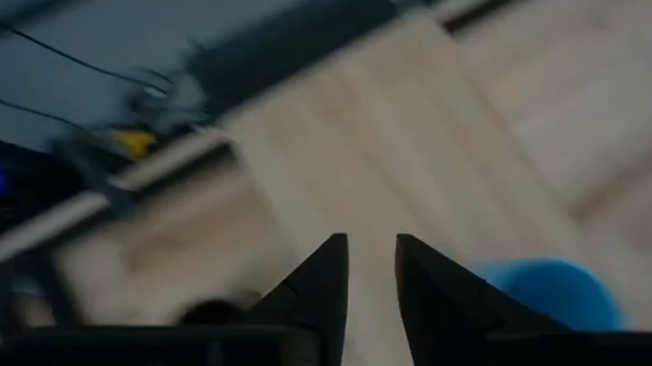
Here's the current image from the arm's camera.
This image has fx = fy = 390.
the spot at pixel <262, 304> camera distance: 6.6 centimetres
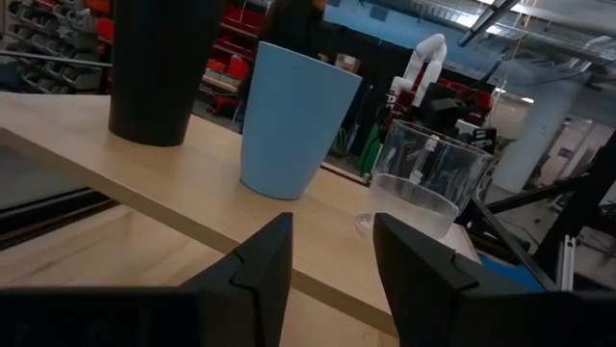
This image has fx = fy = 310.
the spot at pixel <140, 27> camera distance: 21.5 centimetres
